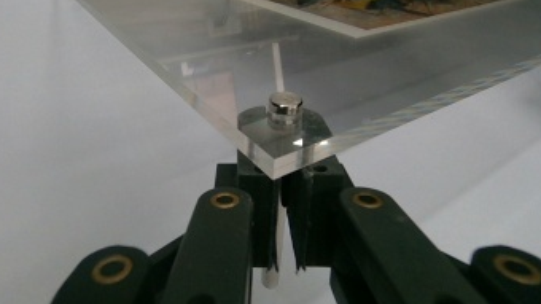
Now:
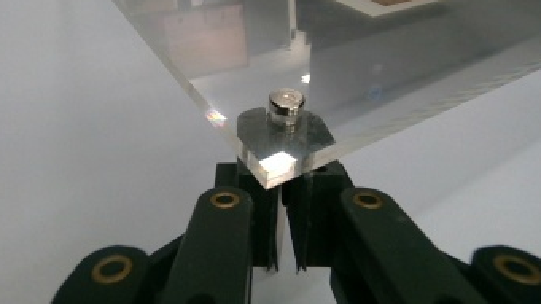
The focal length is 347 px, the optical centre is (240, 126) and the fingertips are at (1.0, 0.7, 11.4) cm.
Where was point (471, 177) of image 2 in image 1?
[434, 205]
